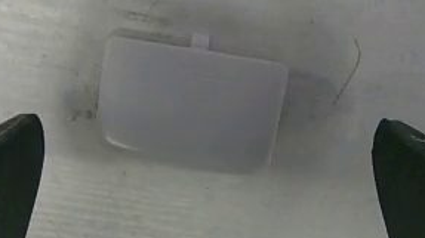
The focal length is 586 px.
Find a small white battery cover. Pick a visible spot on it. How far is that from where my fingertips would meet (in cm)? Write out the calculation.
Where the fingertips would meet: pixel (206, 130), depth ~ 14.9 cm
Small white battery cover: pixel (195, 101), depth ~ 16.1 cm
Forward = object depth - fingertip depth = 16.1 - 14.9 = 1.2 cm
Right of the fingertips ~ -0.3 cm
Down from the fingertips ~ -0.6 cm
Total distance = sqrt(forward**2 + right**2 + down**2) = sqrt(1.2**2 + (-0.3)**2 + (-0.6)**2) = 1.4 cm
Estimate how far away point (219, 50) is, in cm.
15.6
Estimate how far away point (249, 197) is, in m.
0.17
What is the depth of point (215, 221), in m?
0.18
